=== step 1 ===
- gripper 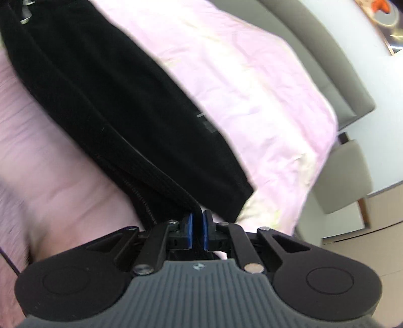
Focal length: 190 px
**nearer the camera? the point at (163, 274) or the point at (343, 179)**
The point at (163, 274).

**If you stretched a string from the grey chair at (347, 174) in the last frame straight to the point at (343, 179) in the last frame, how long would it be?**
0.048 m.

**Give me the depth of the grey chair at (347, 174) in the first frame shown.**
0.882 m.

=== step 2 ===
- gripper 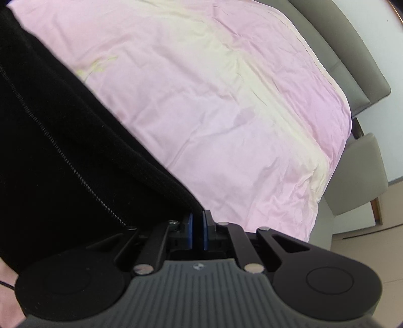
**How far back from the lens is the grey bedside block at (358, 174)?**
0.693 m.

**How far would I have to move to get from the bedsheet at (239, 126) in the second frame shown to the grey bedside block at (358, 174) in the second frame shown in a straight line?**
0.793 m.

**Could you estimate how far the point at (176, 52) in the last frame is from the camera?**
0.348 m.

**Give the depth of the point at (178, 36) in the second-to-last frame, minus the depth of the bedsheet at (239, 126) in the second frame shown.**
0.172 m.

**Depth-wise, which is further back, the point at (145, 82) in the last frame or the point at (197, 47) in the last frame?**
The point at (197, 47) in the last frame.

